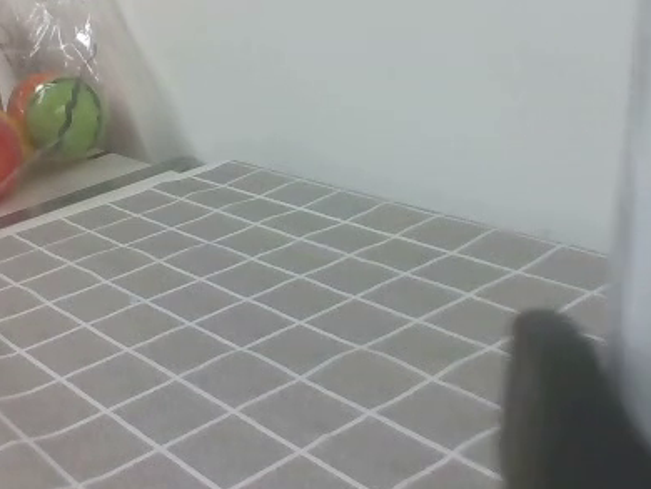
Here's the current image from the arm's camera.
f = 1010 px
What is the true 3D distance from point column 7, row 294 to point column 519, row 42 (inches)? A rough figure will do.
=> 14 inches
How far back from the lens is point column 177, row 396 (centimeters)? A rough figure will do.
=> 49 centimeters
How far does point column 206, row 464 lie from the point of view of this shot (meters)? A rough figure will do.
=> 0.43 meters
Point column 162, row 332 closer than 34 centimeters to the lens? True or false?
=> false
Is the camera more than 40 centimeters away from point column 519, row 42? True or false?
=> true
